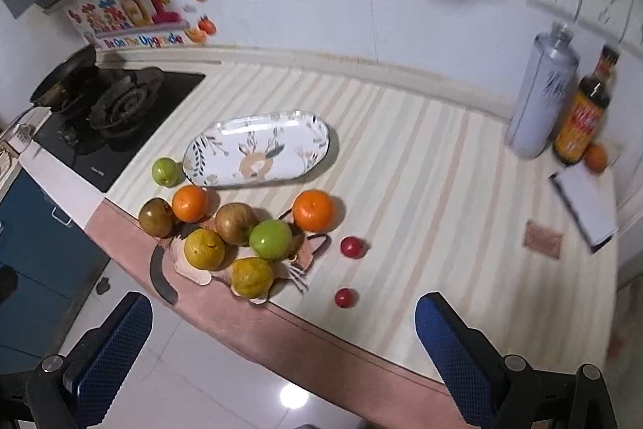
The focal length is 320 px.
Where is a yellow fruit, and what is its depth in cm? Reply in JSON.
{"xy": [252, 275], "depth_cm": 40.0}
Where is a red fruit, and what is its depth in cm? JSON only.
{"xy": [352, 247], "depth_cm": 42.3}
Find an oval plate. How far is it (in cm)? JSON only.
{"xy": [264, 148], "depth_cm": 57.6}
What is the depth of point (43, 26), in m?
0.86
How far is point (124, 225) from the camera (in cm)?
57.5
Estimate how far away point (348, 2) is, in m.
0.48
